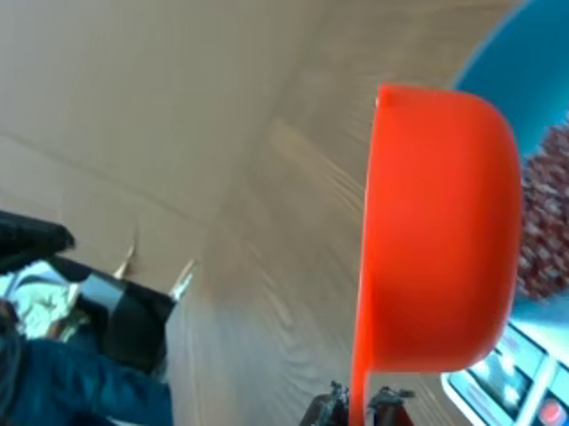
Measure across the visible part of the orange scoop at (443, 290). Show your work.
Real size ≈ 2.8 cm
Opposite edges: (360, 283), (510, 296)
Size in pixels = √((510 − 360)² + (296 − 283)²) = 151 px
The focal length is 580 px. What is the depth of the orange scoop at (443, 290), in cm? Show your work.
Depth = focal length × real size / size in pixels = 580 × 2.8 / 151 = 10.8 cm
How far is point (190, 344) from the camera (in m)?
0.868
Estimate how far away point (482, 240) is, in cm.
10.2
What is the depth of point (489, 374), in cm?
32.9
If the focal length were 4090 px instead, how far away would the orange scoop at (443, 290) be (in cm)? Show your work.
Depth = focal length × real size / size in pixels = 4090 × 2.8 / 151 = 75.8 cm
